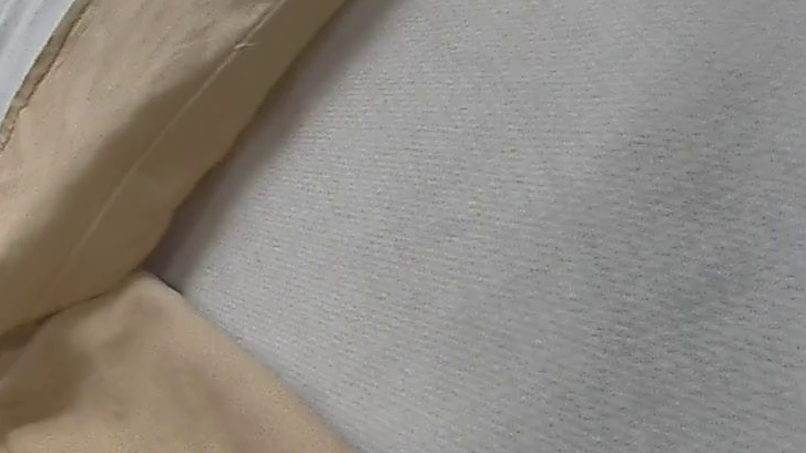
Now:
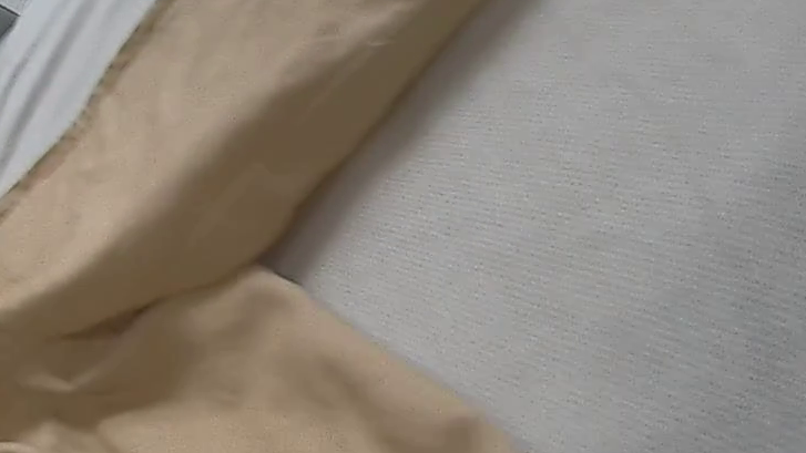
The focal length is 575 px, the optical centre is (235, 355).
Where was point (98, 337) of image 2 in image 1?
[0, 350]
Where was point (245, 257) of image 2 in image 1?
[131, 265]
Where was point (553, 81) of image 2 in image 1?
[414, 69]
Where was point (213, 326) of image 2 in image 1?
[101, 335]
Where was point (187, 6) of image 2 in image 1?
[98, 16]
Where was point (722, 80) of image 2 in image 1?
[577, 53]
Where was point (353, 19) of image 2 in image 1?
[220, 21]
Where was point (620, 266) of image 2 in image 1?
[471, 252]
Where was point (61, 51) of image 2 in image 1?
out of view
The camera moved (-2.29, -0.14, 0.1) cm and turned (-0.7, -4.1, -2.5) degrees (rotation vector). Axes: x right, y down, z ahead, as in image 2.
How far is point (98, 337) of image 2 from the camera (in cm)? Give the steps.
Match in image 1: (0, 350)
Lens distortion: too large to triangulate
Estimated depth ≈ 22.1 cm
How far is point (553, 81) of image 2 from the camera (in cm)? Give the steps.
Match in image 1: (414, 69)
Lens distortion: too large to triangulate
Estimated depth ≈ 12.2 cm
